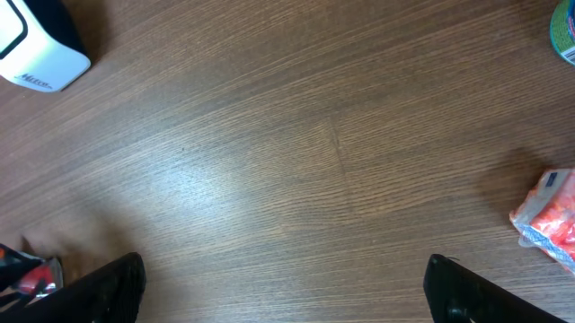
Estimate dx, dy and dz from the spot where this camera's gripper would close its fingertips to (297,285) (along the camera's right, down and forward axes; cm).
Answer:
(1.4, 9.3, 20.2)

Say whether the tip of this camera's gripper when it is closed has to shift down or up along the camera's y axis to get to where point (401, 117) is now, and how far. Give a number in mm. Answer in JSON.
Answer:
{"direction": "up", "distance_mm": 73}

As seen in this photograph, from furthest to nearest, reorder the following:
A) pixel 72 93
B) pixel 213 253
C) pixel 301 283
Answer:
pixel 72 93 → pixel 213 253 → pixel 301 283

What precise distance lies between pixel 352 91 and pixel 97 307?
250mm

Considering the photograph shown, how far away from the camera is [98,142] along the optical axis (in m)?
0.372

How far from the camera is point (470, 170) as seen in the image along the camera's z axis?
24.5cm

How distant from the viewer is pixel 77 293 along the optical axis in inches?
2.59

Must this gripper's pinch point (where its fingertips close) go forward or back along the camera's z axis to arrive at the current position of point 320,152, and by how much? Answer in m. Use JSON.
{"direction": "forward", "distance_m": 0.189}

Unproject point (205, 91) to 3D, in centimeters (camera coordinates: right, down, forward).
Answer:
(-8.7, -7.7, 32.0)

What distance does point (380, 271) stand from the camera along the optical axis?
0.271 metres

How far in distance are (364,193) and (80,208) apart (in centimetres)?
36.8

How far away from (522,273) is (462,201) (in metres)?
0.073

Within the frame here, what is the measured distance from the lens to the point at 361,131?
0.889 ft

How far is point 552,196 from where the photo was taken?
0.202m

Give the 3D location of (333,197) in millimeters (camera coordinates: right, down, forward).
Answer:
(47, 36, 282)

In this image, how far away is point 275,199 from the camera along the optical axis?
0.985 feet

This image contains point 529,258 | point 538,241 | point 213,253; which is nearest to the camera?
point 538,241

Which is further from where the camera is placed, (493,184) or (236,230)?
(236,230)

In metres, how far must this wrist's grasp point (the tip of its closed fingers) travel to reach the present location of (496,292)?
0.057

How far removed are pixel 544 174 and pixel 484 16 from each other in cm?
13.5

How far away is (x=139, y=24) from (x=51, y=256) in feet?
1.126

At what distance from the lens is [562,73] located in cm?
22.3

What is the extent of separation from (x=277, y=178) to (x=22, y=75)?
0.330 meters

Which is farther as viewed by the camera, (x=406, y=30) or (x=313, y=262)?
(x=313, y=262)

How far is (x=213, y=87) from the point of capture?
0.317 meters

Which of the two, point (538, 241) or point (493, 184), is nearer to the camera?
point (538, 241)

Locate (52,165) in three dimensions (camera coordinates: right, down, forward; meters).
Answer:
(-0.322, 0.006, 0.400)
